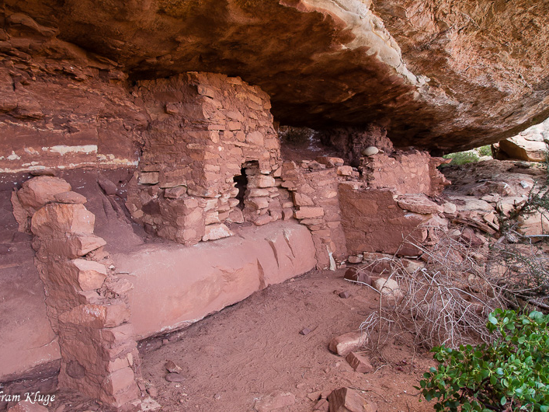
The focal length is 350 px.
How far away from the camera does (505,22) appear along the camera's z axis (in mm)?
3824

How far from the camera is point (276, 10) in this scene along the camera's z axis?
2.36 meters

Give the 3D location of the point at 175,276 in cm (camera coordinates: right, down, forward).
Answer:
(-81, 57, 282)

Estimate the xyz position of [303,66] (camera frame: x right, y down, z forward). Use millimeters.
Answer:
(273, -1339, 3369)

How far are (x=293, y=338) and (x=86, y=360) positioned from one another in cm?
148

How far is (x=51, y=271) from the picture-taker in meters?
2.19

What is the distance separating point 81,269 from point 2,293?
0.59 metres

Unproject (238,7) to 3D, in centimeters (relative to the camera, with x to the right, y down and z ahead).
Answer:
(-24, -129, 227)

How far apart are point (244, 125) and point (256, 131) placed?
0.21 metres

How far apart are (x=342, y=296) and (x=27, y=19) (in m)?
3.28

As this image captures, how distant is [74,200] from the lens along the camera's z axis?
212 centimetres

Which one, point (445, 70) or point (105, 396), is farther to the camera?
point (445, 70)

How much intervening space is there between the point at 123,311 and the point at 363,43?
2833 mm

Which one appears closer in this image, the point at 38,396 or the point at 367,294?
the point at 38,396

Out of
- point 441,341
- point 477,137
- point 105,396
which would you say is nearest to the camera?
point 105,396

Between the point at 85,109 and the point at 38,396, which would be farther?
the point at 85,109

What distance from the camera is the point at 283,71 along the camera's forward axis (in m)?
3.50

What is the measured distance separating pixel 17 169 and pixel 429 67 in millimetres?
4219

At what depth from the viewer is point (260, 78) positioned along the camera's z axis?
362 centimetres

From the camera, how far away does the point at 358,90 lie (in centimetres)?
423

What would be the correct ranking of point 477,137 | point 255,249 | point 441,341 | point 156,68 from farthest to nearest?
point 477,137 > point 255,249 > point 156,68 > point 441,341

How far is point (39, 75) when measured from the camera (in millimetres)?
2488

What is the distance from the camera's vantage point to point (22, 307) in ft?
7.04
